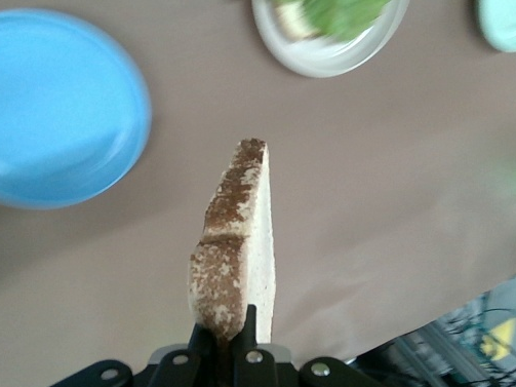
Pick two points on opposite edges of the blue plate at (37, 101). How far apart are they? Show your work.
Real span ≈ 20.3 cm
Edges: (36, 9), (36, 207)
Apparent span = 207 − 9 = 198 px
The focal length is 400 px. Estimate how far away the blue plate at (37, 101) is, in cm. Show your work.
Depth = focal length × real span / apparent span = 400 × 20.3 / 198 = 41.0 cm
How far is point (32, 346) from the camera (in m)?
0.533
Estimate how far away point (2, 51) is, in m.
0.368
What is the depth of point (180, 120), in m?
0.474
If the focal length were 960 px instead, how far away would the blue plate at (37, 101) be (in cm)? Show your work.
Depth = focal length × real span / apparent span = 960 × 20.3 / 198 = 98.4 cm
